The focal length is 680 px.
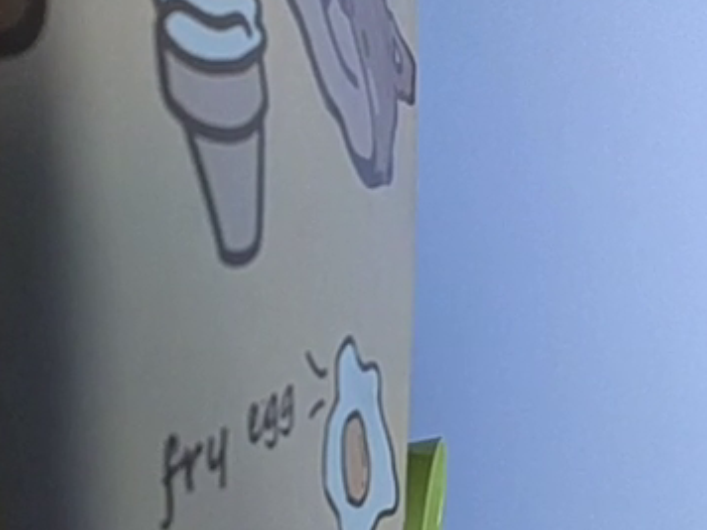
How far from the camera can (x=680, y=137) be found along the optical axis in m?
0.434

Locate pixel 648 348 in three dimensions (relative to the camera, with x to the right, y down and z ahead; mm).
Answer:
(219, 57, 465)

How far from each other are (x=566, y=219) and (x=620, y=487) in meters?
0.216

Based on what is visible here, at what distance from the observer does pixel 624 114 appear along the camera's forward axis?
440mm

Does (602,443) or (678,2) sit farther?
(602,443)

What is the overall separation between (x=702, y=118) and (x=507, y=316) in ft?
0.671

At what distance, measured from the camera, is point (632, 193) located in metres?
0.449

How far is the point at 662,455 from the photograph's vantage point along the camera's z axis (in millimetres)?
476

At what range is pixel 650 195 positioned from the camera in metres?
0.446

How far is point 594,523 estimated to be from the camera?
0.497 m

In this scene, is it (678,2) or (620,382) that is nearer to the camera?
(678,2)

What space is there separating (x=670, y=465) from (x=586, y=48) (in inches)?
12.56

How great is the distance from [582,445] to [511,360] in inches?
3.57

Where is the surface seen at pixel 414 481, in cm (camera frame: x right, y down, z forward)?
(3.8, 13.0, 39.3)

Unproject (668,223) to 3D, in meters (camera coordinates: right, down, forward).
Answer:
(0.224, -0.034, 0.447)

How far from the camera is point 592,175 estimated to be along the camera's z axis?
0.453 metres

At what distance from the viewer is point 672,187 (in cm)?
44.2

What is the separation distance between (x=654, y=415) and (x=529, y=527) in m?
0.137

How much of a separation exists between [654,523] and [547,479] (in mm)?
103

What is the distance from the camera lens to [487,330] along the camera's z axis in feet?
1.602

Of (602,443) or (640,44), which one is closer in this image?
(640,44)
